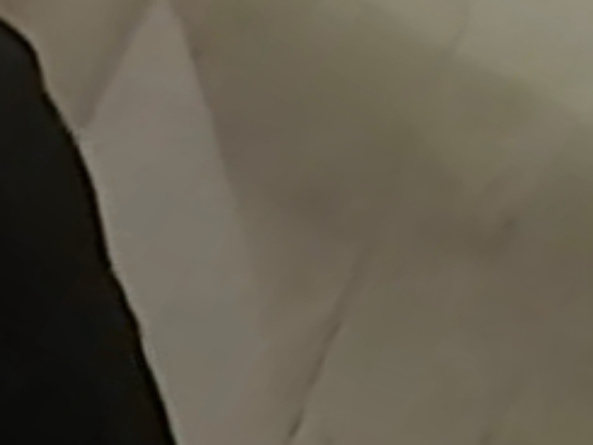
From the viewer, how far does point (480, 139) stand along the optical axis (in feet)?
2.555

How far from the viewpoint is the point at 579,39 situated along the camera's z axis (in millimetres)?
791

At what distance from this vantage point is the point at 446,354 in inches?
29.17

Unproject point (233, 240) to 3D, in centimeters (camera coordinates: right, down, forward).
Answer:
(-3.2, 0.9, 89.2)

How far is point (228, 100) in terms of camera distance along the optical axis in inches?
33.80

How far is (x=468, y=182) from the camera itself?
79.0 centimetres

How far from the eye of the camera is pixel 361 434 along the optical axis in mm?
741

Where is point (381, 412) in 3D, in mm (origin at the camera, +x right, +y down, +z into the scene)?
(36, 81, 741)

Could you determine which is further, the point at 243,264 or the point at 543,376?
the point at 243,264

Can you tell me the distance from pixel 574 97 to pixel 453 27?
7.0 cm

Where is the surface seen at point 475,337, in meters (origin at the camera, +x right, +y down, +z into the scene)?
(0.076, 0.049, 0.740)

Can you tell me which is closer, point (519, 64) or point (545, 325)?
point (545, 325)

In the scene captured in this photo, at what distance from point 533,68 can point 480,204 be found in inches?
3.21

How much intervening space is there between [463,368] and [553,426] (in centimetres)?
4.6

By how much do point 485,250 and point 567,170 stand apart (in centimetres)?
5.6

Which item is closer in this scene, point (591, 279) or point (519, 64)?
point (591, 279)

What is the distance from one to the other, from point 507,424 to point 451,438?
25 mm

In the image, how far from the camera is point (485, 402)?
0.732 metres

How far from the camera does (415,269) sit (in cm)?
77.9

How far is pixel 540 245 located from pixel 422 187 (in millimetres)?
67

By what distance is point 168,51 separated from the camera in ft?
2.841
